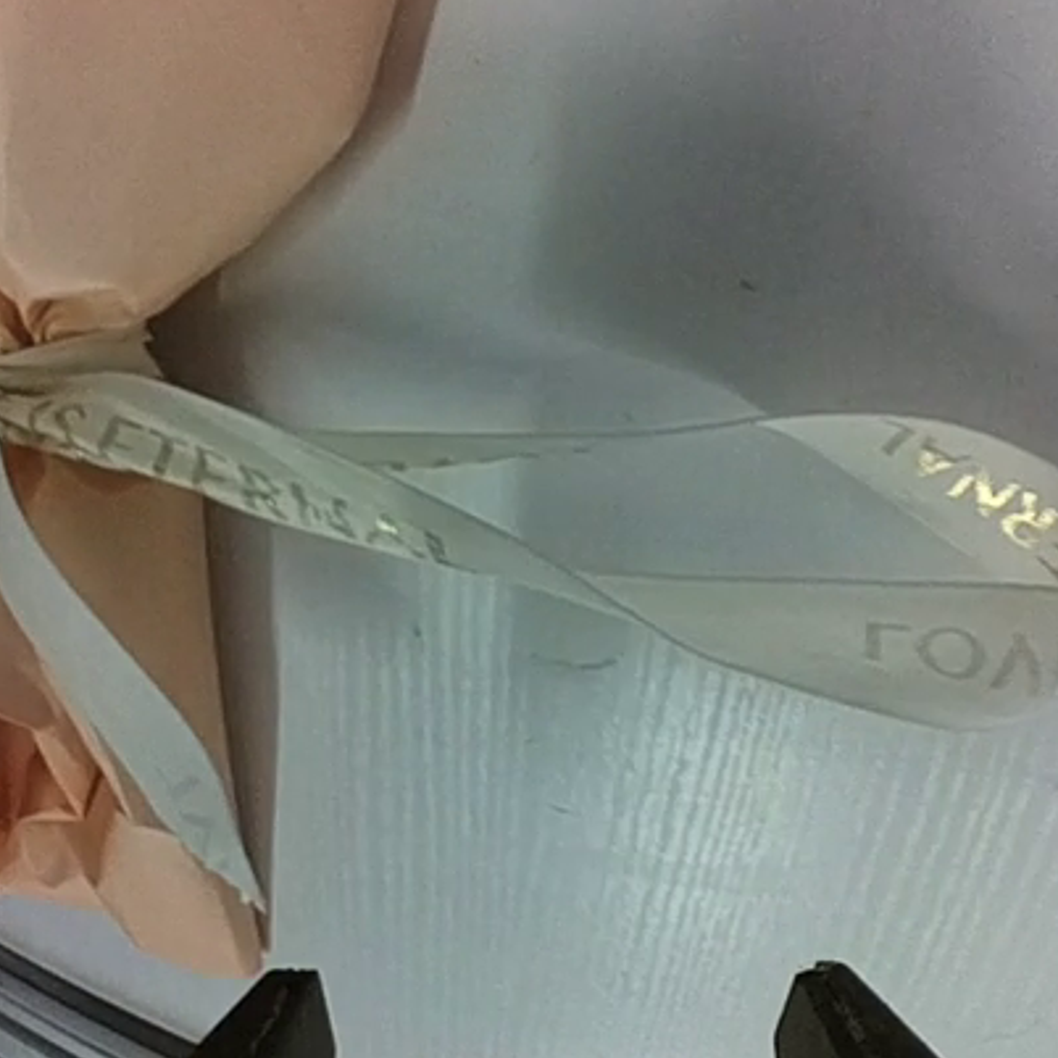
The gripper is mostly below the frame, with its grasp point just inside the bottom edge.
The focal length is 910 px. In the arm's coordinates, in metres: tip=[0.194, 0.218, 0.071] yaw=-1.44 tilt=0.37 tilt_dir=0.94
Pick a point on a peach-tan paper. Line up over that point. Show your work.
Peach-tan paper: at (77, 111)
Where the gripper would land: (675, 745)
Offset right in the picture ~ -0.082 m
Offset up in the picture ~ 0.112 m
Picture right, in the arm's axes = (cos(yaw), sin(yaw)) = (cos(-1.44), sin(-1.44)) = (0.130, -0.991)
Picture up, in the arm's axes = (-sin(yaw), cos(yaw)) = (0.991, 0.130)
Move = offset right * picture right + offset up * picture up = -0.082 * (0.130, -0.991) + 0.112 * (0.991, 0.130) = (0.100, 0.096) m
Goal = tip + move = (0.194, 0.218) + (0.100, 0.096) = (0.294, 0.314) m
Length of the move = sqrt(0.100**2 + 0.096**2) = 0.139 m
Lined up to begin with (within 0.02 m)? 0.139 >= 0.02, so no
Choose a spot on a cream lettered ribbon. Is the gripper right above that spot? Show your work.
Cream lettered ribbon: at (935, 651)
Where the gripper would land: (675, 745)
Offset right in the picture ~ 0.045 m
Offset up in the picture ~ 0.023 m
Picture right, in the arm's axes = (cos(yaw), sin(yaw)) = (cos(-1.44), sin(-1.44)) = (0.130, -0.991)
Picture up, in the arm's axes = (-sin(yaw), cos(yaw)) = (0.991, 0.130)
Move = offset right * picture right + offset up * picture up = 0.045 * (0.130, -0.991) + 0.023 * (0.991, 0.130) = (0.029, -0.042) m
Goal = tip + move = (0.194, 0.218) + (0.029, -0.042) = (0.223, 0.176) m
Length of the move = sqrt(0.029**2 + (-0.042)**2) = 0.051 m
Lined up (within 0.02 m)? 0.051 >= 0.02, so no
